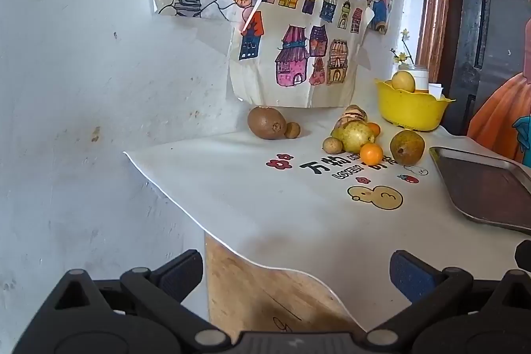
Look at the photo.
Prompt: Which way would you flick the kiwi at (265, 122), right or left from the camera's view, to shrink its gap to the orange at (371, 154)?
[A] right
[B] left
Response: [A]

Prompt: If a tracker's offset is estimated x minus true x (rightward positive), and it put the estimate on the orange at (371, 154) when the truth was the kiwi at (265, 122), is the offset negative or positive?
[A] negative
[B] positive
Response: [B]

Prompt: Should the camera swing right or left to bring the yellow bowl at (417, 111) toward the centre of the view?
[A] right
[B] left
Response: [A]

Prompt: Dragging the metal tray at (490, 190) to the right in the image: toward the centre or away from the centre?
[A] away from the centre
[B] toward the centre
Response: [A]

